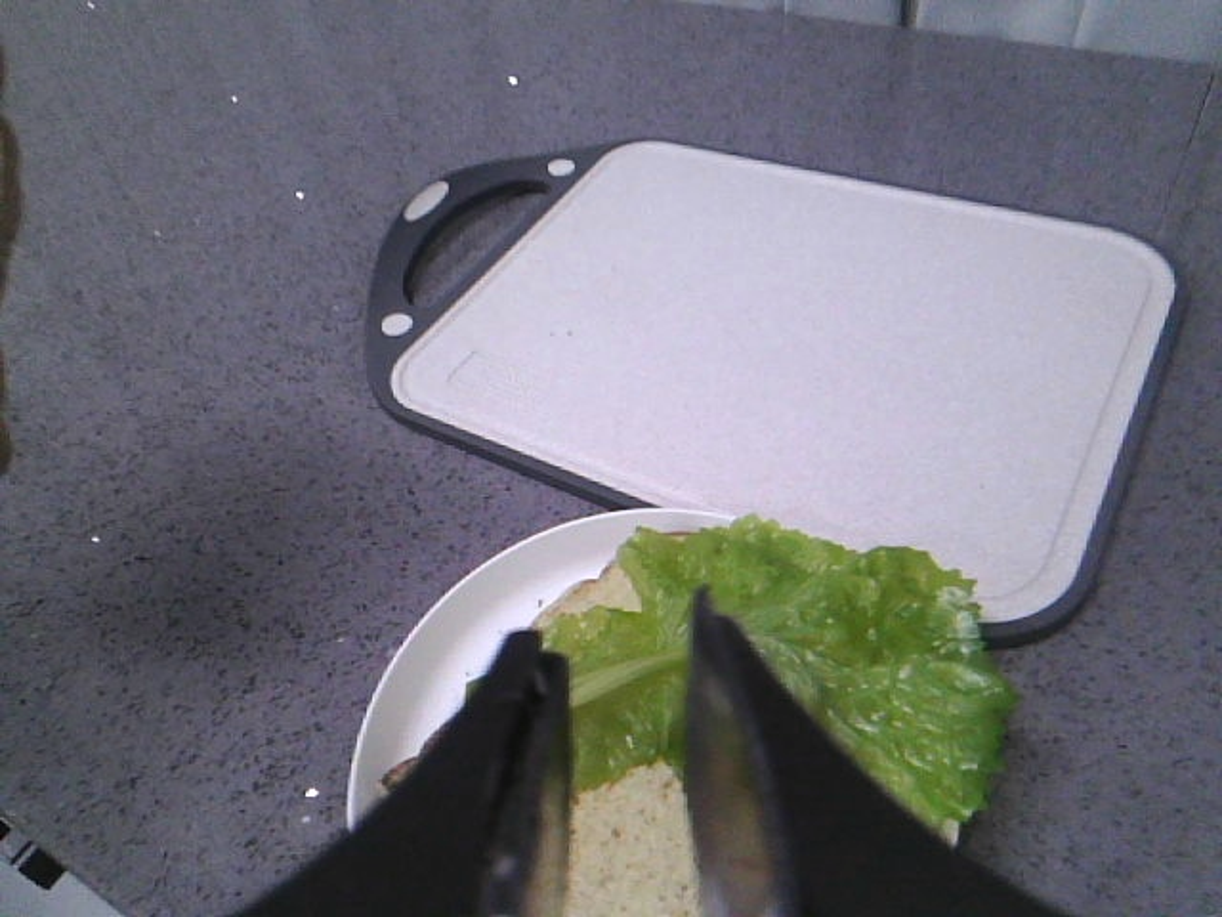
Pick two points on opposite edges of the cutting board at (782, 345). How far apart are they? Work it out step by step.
Physical span ~ 36.3 cm
Edges: (400, 218), (1127, 460)
Apparent span = sqrt((1127 - 400)**2 + (460 - 218)**2) = 766 px
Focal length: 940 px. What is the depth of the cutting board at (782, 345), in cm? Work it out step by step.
Depth = focal length * physical span / apparent span = 940 * 36.3 / 766 = 44.5 cm
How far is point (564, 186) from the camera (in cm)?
53.7
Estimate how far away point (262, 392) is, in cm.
45.6
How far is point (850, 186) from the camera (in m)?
0.503
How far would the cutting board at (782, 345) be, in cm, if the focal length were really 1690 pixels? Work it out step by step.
Depth = focal length * physical span / apparent span = 1690 * 36.3 / 766 = 80.1 cm
